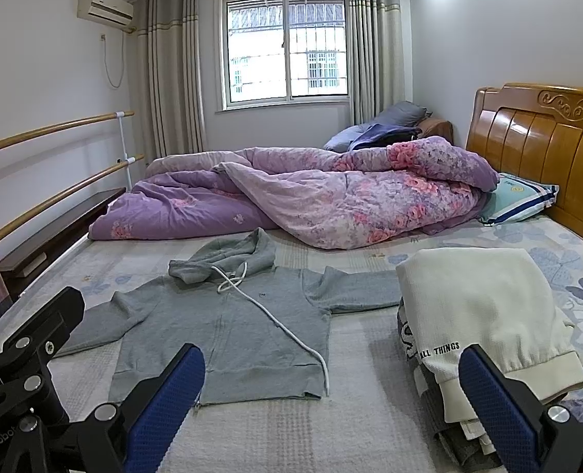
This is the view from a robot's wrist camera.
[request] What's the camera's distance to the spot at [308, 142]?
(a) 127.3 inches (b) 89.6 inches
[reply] a
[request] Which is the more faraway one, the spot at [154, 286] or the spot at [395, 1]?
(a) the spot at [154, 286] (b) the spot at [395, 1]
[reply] b
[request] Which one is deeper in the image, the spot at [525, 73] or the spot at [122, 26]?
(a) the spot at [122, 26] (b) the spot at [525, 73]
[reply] a
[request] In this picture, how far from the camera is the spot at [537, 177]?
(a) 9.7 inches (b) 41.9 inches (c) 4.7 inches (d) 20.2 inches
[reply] b
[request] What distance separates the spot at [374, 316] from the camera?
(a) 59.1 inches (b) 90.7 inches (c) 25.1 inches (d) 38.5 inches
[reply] c
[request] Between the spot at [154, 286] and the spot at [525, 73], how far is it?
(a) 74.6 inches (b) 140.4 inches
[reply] a
